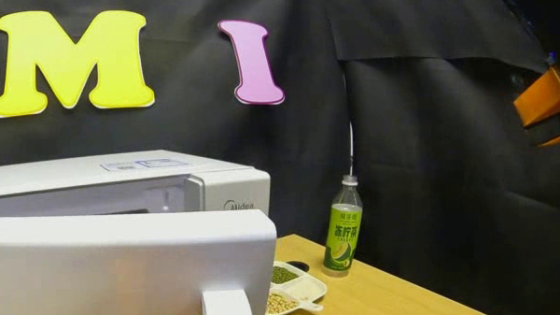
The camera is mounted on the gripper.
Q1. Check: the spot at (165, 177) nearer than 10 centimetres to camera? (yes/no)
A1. No.

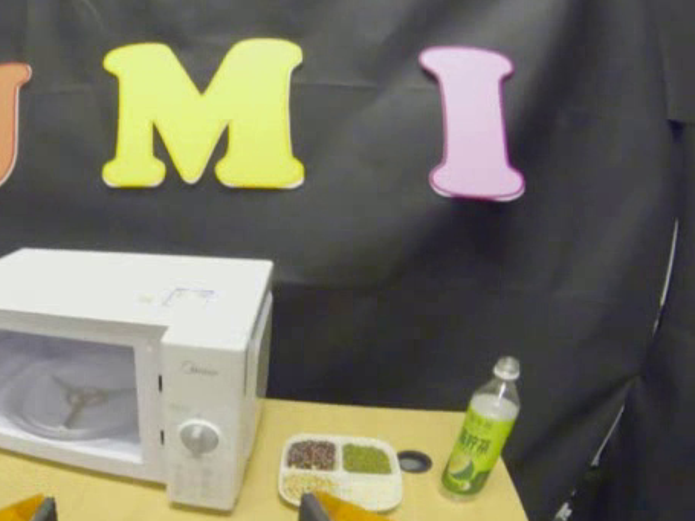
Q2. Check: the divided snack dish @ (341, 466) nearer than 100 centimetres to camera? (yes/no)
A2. Yes.

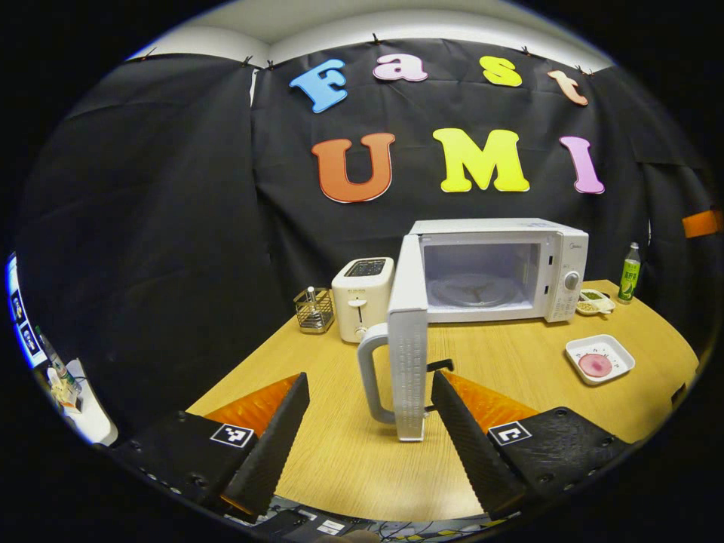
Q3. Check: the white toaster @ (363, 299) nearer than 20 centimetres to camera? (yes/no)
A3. No.

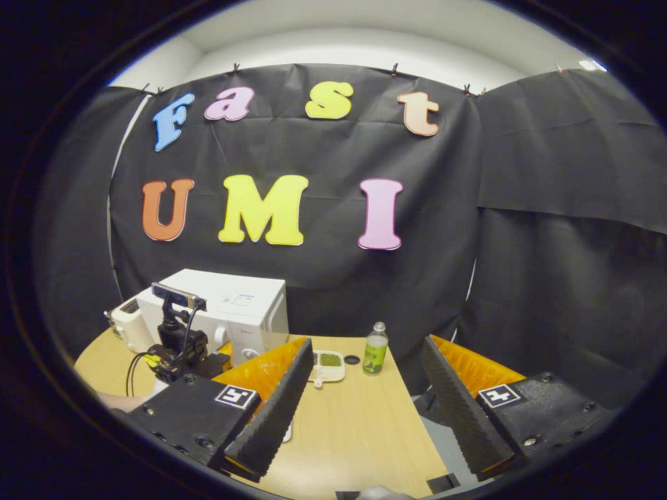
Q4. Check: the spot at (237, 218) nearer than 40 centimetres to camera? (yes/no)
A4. No.

